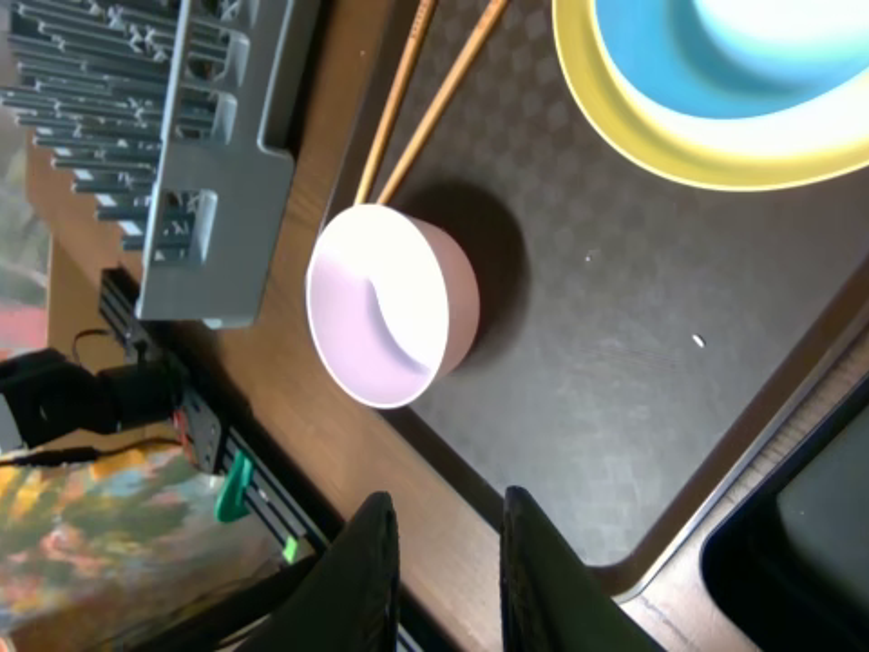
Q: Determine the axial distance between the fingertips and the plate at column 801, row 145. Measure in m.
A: 0.170
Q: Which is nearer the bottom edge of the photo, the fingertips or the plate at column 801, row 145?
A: the fingertips
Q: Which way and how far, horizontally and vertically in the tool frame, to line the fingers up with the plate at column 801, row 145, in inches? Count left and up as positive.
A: [-5.7, 1.5]
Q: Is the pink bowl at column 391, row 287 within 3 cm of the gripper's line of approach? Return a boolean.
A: false
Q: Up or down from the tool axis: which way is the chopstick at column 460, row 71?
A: up
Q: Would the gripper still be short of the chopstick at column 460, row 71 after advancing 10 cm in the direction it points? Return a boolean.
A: true
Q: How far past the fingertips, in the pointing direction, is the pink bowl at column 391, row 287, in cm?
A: 29.6
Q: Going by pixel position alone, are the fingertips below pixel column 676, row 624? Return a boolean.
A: false
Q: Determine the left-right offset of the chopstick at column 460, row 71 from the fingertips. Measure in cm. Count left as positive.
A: -1.2
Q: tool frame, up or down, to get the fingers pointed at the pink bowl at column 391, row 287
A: down
